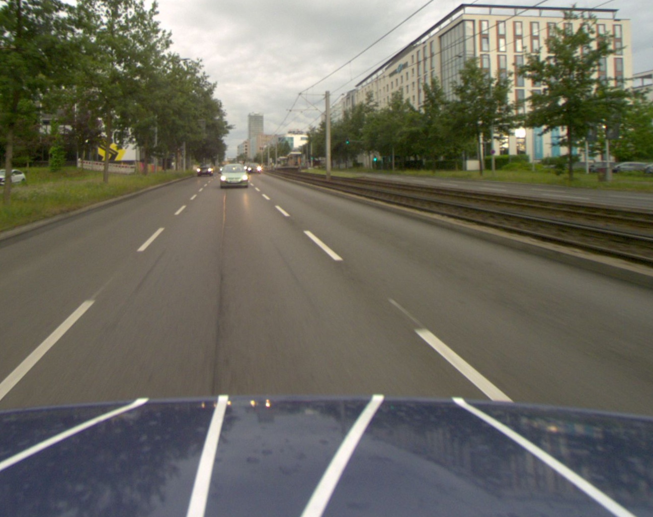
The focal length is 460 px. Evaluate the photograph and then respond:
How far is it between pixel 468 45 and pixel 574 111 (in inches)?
1739

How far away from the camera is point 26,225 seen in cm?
1019

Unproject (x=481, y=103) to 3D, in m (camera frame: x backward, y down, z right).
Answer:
(-44.04, -14.26, 13.63)

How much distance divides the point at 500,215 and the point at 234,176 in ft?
58.3

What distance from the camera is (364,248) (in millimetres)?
8999

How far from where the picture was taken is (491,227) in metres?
12.6

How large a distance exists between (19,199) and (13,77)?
15.5 ft

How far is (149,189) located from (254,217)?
15259mm

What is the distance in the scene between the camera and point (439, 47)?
80154mm

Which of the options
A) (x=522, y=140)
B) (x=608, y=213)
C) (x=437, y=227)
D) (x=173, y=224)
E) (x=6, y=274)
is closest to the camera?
(x=6, y=274)

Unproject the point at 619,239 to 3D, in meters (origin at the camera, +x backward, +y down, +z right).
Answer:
(-10.88, -0.53, 5.66)

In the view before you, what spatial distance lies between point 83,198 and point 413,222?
11.7 m

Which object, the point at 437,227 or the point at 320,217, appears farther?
the point at 320,217

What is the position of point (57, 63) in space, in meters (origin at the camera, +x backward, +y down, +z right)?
(-11.89, -5.81, -8.23)

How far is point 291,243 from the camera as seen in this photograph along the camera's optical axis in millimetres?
9443

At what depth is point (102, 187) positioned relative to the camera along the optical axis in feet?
67.3

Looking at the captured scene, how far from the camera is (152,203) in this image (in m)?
18.1

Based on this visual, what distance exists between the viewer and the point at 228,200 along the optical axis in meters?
19.0

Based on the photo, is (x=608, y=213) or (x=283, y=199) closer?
(x=608, y=213)

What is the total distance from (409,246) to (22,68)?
10.3 metres

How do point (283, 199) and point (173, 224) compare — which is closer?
point (173, 224)

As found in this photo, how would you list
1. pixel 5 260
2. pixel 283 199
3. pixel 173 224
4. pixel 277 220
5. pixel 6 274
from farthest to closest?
pixel 283 199 → pixel 277 220 → pixel 173 224 → pixel 5 260 → pixel 6 274

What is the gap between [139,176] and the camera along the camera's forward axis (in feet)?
104
